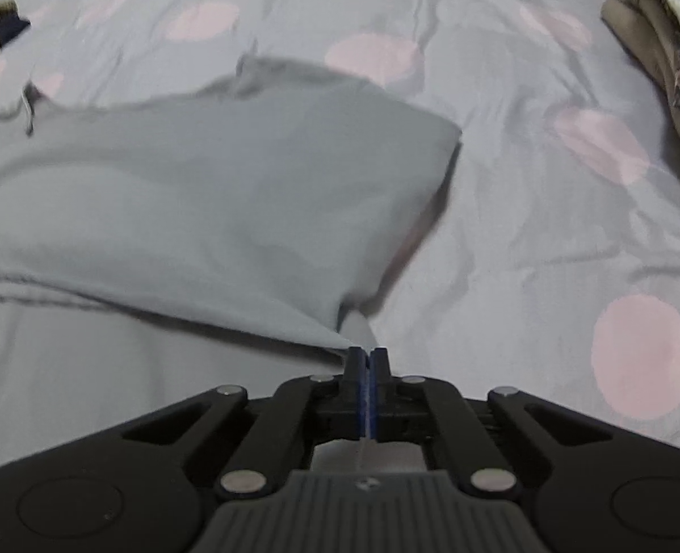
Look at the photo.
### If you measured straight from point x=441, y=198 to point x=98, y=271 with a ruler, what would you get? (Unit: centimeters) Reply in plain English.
The distance of point x=441, y=198 from point x=98, y=271 is about 19.5 cm.

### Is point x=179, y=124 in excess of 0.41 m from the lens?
no

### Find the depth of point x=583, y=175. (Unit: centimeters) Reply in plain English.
In camera coordinates, point x=583, y=175 has a depth of 22.4 cm.

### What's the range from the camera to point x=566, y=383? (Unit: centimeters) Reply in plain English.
The camera sees point x=566, y=383 at a depth of 17.7 cm.

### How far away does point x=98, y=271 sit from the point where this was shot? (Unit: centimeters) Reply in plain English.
The range from the camera to point x=98, y=271 is 21.1 cm.

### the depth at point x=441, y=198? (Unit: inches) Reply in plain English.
Along the camera's viewing axis, point x=441, y=198 is 8.9 in out.

